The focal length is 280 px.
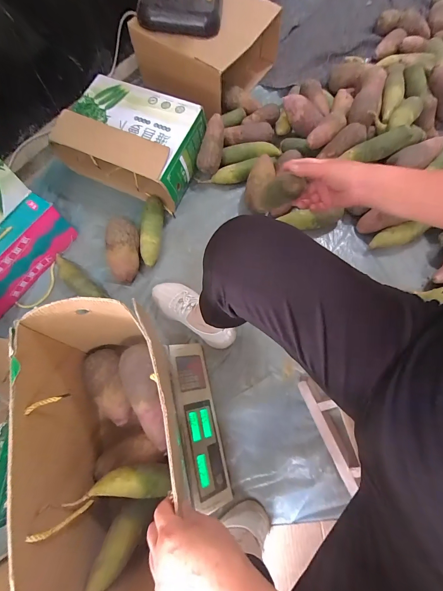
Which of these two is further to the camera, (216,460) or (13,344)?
(216,460)

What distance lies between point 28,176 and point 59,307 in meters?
0.748

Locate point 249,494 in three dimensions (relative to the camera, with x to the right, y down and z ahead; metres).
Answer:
(0.059, 0.431, 0.614)

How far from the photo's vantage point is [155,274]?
0.757 m

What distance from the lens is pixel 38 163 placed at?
2.924ft

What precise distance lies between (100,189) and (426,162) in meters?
0.968

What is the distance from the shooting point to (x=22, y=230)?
67.9cm

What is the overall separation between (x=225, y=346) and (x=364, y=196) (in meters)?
0.437

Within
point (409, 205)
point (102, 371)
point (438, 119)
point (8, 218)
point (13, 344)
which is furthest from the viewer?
point (438, 119)

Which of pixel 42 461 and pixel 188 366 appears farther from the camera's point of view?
pixel 188 366

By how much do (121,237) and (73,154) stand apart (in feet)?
1.183

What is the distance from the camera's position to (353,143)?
2.633 feet

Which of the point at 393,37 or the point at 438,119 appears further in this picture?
the point at 393,37

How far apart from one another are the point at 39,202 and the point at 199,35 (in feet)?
2.373

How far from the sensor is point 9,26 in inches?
29.12

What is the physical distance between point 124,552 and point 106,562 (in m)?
0.024

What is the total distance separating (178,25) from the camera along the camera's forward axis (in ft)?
2.836

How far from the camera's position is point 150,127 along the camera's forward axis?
0.778 meters

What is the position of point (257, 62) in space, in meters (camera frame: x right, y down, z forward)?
(0.127, -0.829, 1.013)

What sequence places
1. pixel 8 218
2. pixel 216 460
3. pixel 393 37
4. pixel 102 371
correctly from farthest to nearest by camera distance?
pixel 393 37
pixel 8 218
pixel 216 460
pixel 102 371

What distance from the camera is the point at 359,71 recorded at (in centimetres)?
92.6

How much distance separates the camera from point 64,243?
78.4 cm

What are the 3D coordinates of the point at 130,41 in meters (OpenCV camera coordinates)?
(-0.304, -0.844, 0.945)
